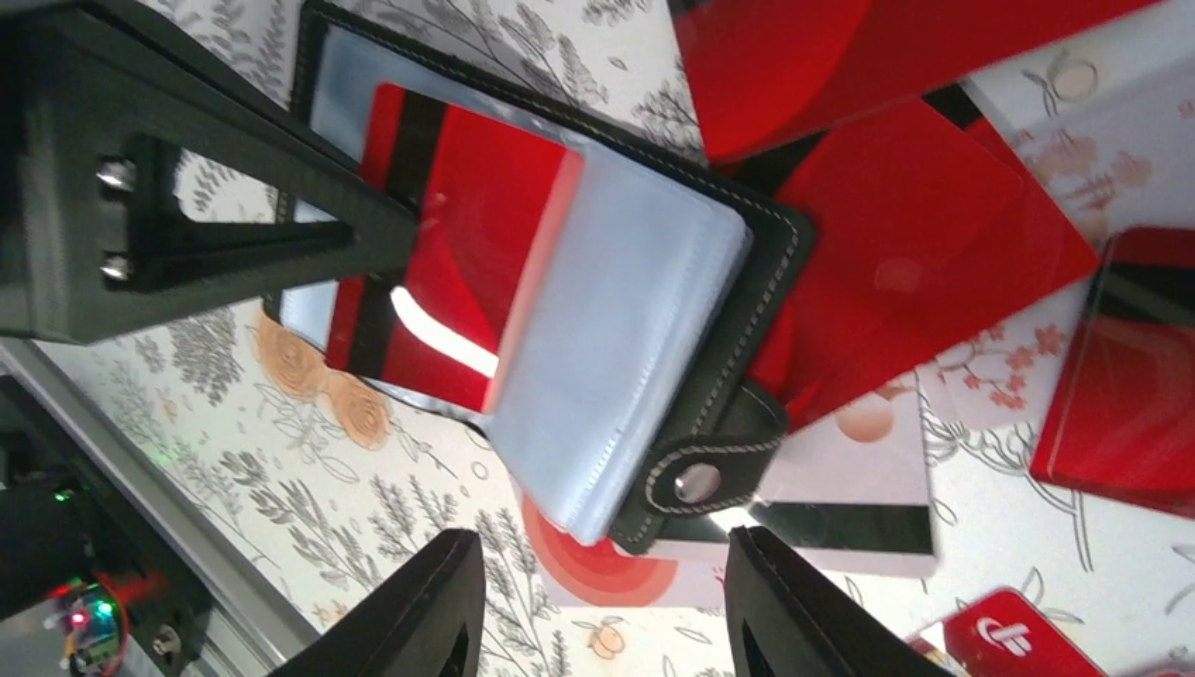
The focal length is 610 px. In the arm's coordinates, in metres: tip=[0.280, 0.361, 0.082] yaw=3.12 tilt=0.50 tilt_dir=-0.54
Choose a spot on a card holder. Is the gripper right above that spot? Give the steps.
Card holder: pixel (719, 433)
Spot straight below the gripper: (710, 450)
Gap right in the image ≈ 0.000 m
Gap up in the image ≈ 0.002 m
Image right, in the arm's axes = (cos(yaw), sin(yaw)) = (cos(3.12), sin(3.12)) = (-1.000, 0.022)
Image up, in the arm's axes = (-sin(yaw), cos(yaw)) = (-0.022, -1.000)
Move = gap right · image right + gap up · image up = 0.000 · (-1.000, 0.022) + 0.002 · (-0.022, -1.000) = (0.000, -0.002) m
Goal = tip + move = (0.280, 0.361) + (0.000, -0.002) = (0.280, 0.359) m
Distance to move = √(0.000² + (-0.002)²) = 0.002 m
Lined up (within 0.02 m)? 0.002 < 0.02, so yes
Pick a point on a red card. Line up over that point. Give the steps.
Red card: pixel (486, 177)
Spot straight below the gripper: (710, 450)
Gap right in the image ≈ -0.062 m
Gap up in the image ≈ 0.064 m
Image right, in the arm's axes = (cos(yaw), sin(yaw)) = (cos(3.12), sin(3.12)) = (-1.000, 0.022)
Image up, in the arm's axes = (-sin(yaw), cos(yaw)) = (-0.022, -1.000)
Move = gap right · image right + gap up · image up = -0.062 · (-1.000, 0.022) + 0.064 · (-0.022, -1.000) = (0.061, -0.065) m
Goal = tip + move = (0.280, 0.361) + (0.061, -0.065) = (0.341, 0.296) m
Distance to move = √(0.061² + (-0.065)²) = 0.089 m
Lined up before the move (within 0.02 m)? 0.089 ≥ 0.02, so no
